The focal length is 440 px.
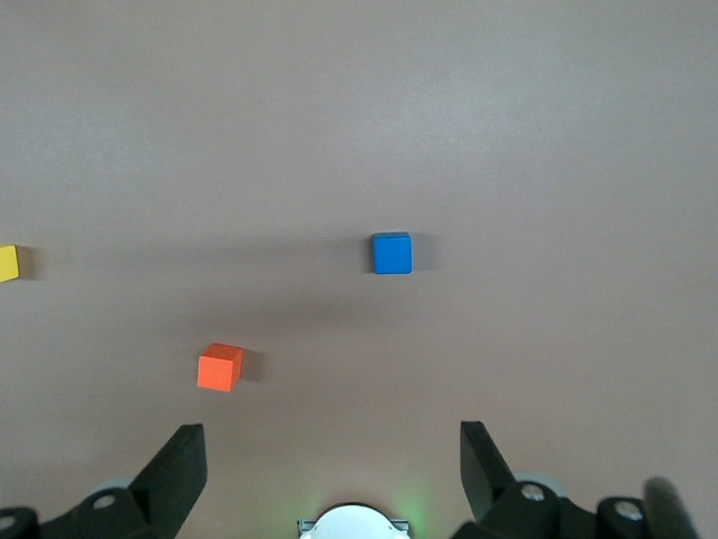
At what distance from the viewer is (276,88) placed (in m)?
0.580

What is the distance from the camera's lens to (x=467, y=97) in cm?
57.3

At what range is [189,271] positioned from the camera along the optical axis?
642mm

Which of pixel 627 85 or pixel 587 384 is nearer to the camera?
pixel 627 85

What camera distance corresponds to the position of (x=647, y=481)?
0.688m

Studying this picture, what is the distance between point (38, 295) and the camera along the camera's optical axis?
26.01 inches

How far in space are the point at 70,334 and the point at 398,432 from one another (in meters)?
0.539

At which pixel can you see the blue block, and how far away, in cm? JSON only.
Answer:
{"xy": [392, 253], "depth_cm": 57.5}

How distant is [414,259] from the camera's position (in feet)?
2.049

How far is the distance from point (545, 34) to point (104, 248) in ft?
2.229

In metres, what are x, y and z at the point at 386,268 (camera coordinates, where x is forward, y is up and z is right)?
(0.580, 0.003, 0.033)

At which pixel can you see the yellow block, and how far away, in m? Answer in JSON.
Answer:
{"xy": [7, 263], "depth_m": 0.629}

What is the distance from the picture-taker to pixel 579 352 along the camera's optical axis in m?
0.645

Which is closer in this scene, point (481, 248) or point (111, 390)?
point (481, 248)

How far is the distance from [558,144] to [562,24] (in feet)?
0.486

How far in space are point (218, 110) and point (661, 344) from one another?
2.361 feet

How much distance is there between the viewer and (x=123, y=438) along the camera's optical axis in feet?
2.332

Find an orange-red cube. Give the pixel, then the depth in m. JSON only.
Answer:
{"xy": [220, 366], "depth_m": 0.621}

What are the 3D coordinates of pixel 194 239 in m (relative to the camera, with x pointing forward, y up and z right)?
(0.631, 0.046, -0.244)

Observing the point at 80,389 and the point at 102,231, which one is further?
the point at 80,389
